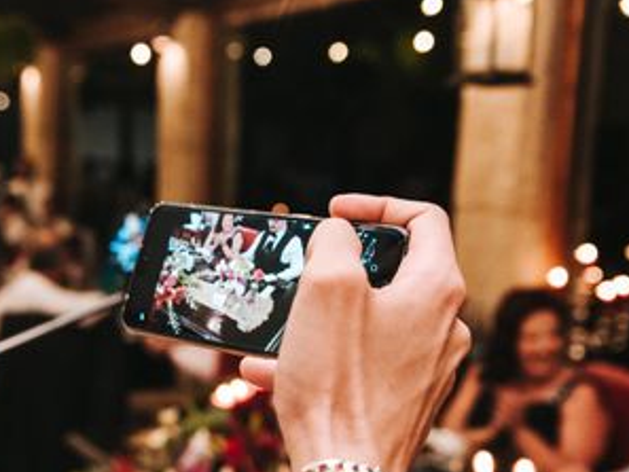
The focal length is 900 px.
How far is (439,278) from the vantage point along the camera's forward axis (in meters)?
0.72

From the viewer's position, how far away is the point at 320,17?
6031 millimetres

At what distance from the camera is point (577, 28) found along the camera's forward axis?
13.5ft

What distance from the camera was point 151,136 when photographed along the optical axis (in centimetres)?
843

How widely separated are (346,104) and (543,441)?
3.20 metres

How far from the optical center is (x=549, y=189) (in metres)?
4.15

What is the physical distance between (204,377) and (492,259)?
1.63m

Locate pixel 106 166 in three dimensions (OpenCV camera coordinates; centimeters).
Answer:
(-226, -76, 973)

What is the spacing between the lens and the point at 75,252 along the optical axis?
586 centimetres

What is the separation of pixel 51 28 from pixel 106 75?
88 centimetres

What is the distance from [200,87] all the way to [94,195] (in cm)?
315

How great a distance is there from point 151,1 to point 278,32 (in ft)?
3.52

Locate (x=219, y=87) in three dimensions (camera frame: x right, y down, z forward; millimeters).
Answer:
(-727, -1116, 6853)

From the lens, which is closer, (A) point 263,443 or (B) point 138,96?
(A) point 263,443

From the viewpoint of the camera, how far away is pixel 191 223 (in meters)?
0.99

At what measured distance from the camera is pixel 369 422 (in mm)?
660

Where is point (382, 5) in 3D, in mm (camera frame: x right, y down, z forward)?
(387, -1346, 5414)

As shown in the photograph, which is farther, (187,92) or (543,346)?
(187,92)

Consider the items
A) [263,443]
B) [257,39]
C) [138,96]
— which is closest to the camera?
[263,443]

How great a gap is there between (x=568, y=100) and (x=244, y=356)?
3575 mm

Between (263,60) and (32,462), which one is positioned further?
(263,60)

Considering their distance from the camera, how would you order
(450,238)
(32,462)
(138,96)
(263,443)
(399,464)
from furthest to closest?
(138,96) → (32,462) → (263,443) → (450,238) → (399,464)

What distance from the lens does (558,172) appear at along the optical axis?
13.7 ft
